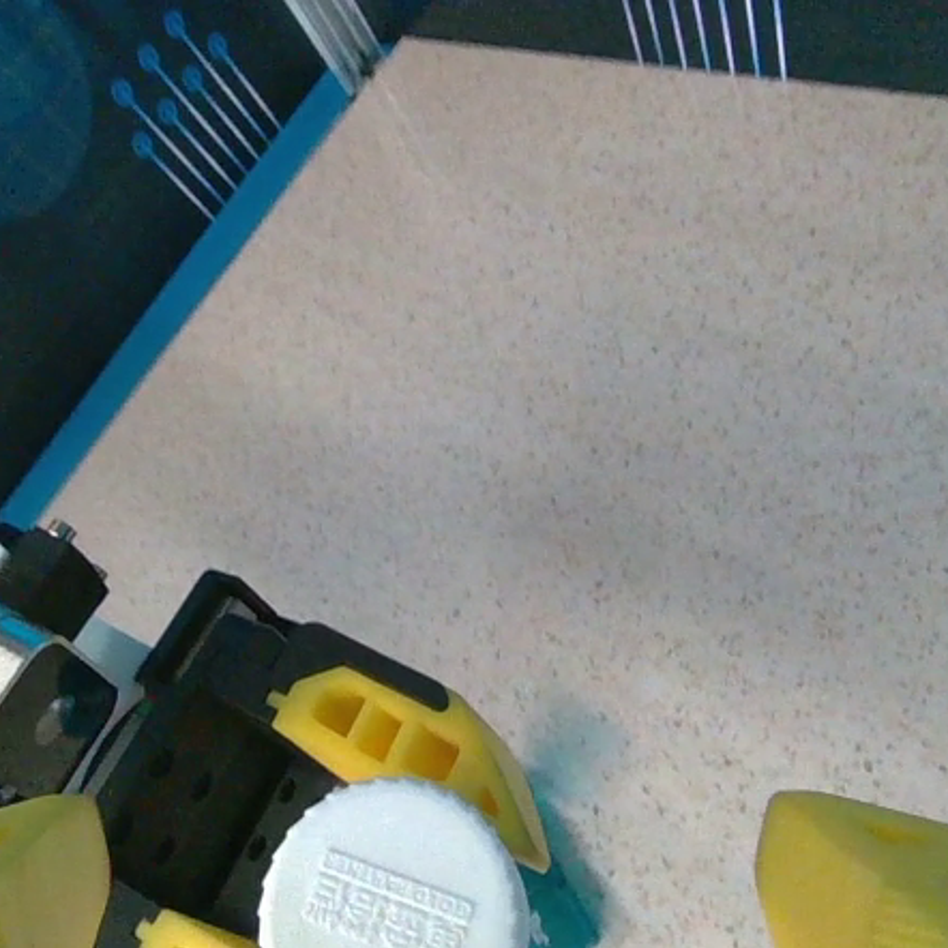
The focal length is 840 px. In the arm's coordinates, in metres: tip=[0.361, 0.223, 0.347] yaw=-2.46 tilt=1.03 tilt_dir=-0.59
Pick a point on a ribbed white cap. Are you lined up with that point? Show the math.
Ribbed white cap: pixel (393, 895)
Where the gripper would land if lowered straight down: (769, 941)
Offset right in the picture ≈ -0.023 m
Offset up in the picture ≈ -0.002 m
Picture right, in the arm's axes = (cos(yaw), sin(yaw)) = (cos(-2.46), sin(-2.46)) = (-0.777, -0.630)
Picture up, in the arm's axes = (-sin(yaw), cos(yaw)) = (0.630, -0.777)
Move = offset right · picture right + offset up · picture up = -0.023 · (-0.777, -0.630) + (-0.002) · (0.630, -0.777) = (0.017, 0.016) m
Goal = tip + move = (0.361, 0.223) + (0.017, 0.016) = (0.378, 0.239) m
Distance to move = √(0.017² + 0.016²) = 0.023 m
Lined up (within 0.02 m)? 0.023 ≥ 0.02, so no
